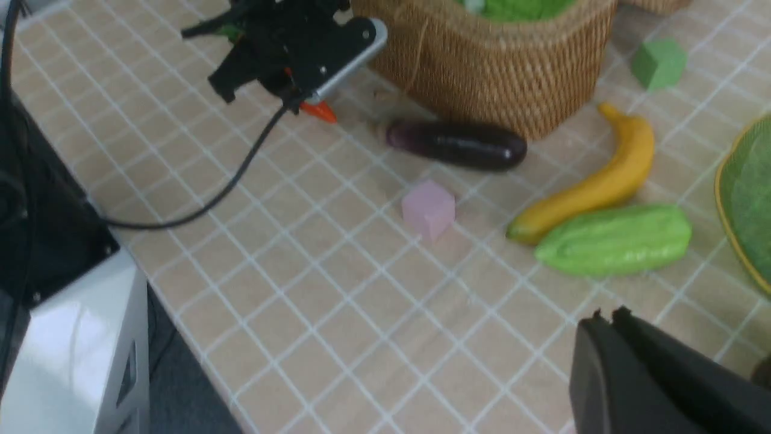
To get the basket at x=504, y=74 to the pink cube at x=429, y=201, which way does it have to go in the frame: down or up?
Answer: down
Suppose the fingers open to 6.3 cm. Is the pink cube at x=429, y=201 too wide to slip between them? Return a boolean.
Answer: false
